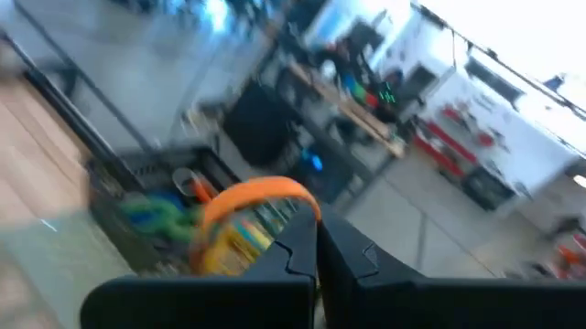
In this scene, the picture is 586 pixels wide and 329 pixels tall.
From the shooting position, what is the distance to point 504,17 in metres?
2.935

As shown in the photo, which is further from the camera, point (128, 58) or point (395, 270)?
point (128, 58)

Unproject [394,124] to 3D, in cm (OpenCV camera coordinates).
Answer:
(99.3, -39.8, 285.0)

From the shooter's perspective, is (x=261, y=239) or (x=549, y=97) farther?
(x=549, y=97)

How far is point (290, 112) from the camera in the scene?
2524 mm

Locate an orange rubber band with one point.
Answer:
[261, 194]

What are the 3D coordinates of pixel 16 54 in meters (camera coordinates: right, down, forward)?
(-0.524, -0.213, 0.559)

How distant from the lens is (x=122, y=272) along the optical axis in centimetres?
24.1

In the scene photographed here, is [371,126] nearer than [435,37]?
Yes

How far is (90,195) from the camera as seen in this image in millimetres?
252

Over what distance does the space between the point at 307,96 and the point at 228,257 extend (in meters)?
2.670

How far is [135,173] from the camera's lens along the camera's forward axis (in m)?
0.292

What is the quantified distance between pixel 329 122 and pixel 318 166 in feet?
1.446

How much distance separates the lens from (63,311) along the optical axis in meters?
0.199

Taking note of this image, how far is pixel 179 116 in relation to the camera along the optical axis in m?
2.578

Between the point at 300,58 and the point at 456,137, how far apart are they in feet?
7.258

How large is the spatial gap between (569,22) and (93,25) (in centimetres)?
466.9

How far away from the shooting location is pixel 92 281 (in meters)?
0.223
